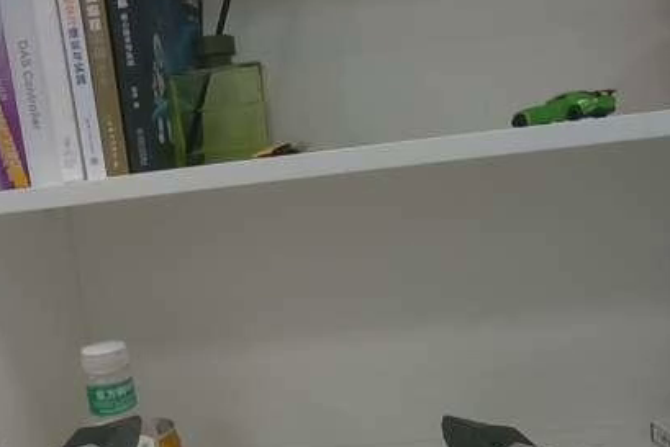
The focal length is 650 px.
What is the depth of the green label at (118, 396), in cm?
54.2
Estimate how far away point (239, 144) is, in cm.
59.9
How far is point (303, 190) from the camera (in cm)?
72.3
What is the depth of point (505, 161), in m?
0.695
